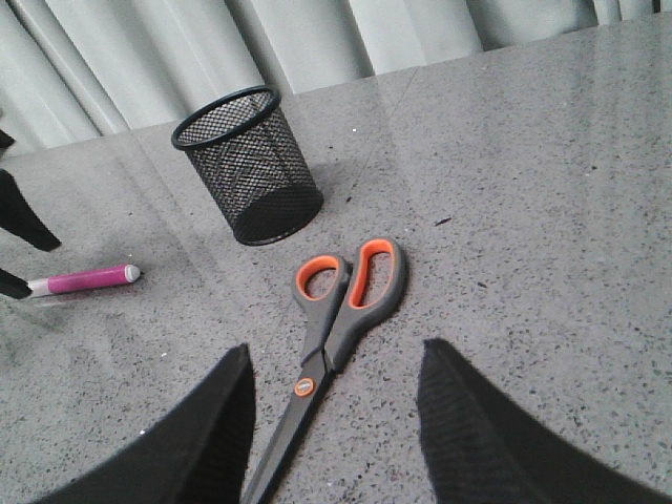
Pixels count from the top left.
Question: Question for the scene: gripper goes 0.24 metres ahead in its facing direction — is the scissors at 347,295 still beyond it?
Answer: No

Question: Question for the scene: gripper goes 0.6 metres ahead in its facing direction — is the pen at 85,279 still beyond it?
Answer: No

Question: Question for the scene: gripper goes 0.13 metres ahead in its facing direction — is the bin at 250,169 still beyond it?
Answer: Yes

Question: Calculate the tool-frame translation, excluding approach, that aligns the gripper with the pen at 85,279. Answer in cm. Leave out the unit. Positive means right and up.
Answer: [-21.4, -11.6]

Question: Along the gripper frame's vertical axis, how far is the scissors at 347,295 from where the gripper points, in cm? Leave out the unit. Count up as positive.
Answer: -7.0

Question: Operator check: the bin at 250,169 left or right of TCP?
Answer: left

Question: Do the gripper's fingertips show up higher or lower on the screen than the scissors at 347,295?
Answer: Lower

